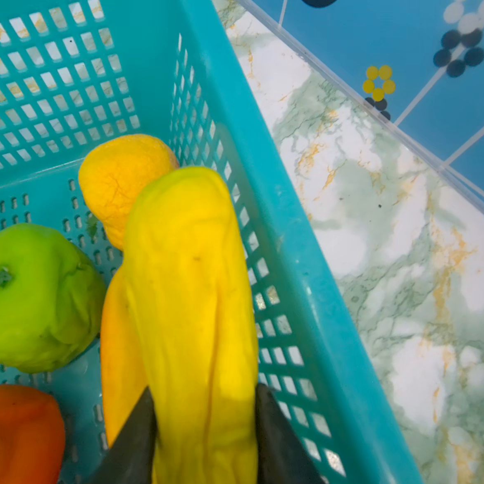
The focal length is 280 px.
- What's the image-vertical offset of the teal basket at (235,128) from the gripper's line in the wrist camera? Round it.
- 8 cm up
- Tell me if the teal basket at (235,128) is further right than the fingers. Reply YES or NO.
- YES
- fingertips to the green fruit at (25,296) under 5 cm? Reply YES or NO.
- NO
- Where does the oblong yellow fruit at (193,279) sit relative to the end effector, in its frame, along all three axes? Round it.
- 0 cm to the left, 4 cm up, 0 cm forward
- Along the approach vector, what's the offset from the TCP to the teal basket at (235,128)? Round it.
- approx. 5 cm
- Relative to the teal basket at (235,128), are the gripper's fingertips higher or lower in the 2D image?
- lower
